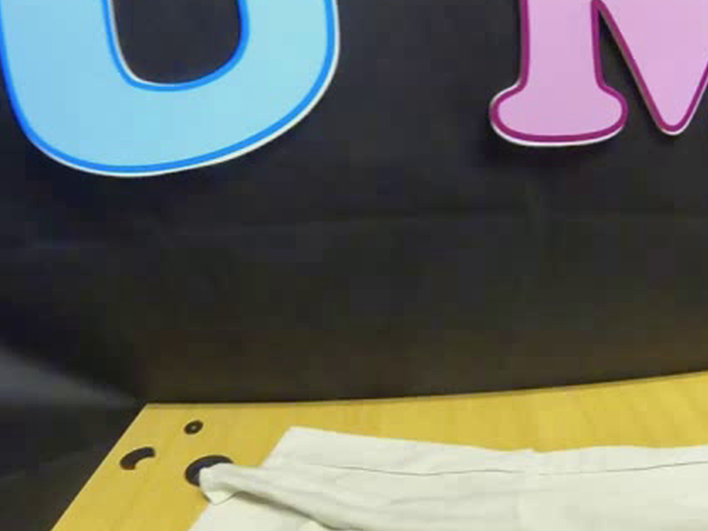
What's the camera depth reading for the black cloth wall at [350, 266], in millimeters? about 445 mm
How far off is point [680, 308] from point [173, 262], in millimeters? about 471 mm
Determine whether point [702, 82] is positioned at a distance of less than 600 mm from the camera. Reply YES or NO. YES
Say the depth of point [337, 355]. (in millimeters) about 512 mm
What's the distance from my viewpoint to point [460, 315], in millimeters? about 471 mm
